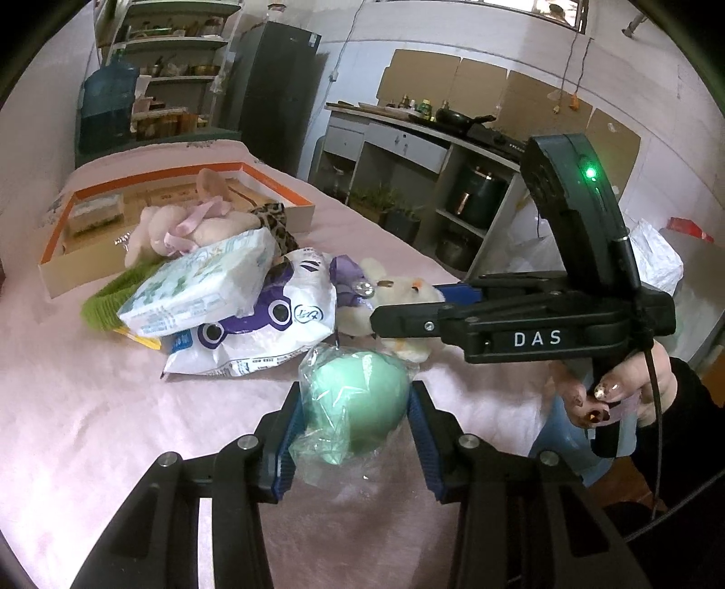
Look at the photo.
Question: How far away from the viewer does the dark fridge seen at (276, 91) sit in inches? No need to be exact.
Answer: About 65 inches.

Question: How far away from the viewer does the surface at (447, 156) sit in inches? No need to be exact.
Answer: About 42 inches.

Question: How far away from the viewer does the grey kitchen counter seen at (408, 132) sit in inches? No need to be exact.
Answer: About 44 inches.

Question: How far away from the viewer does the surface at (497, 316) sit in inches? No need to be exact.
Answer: About 4 inches.

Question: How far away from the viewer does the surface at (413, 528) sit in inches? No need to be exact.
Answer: About 4 inches.

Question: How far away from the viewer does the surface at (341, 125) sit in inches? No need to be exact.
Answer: About 53 inches.

